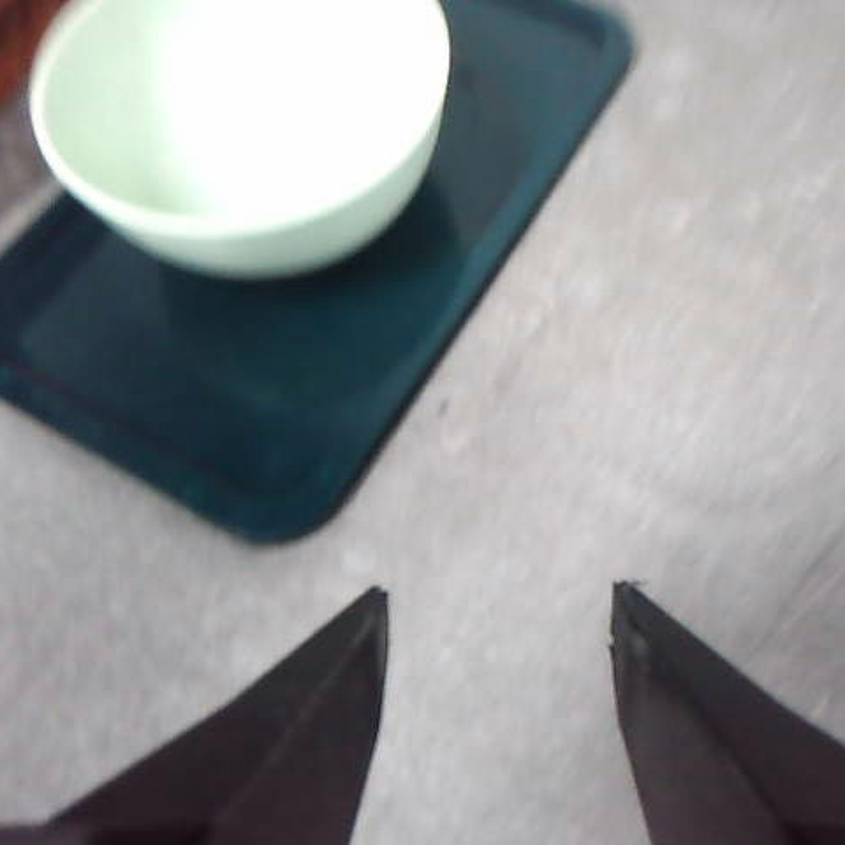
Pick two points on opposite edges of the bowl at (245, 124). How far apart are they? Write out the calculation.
Physical size ≈ 12.1 cm
Edges: (36, 139), (435, 139)
Size in the image = 435 − 36 = 399 px
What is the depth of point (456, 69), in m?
0.338
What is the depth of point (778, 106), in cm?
33.2
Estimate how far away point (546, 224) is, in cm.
30.8
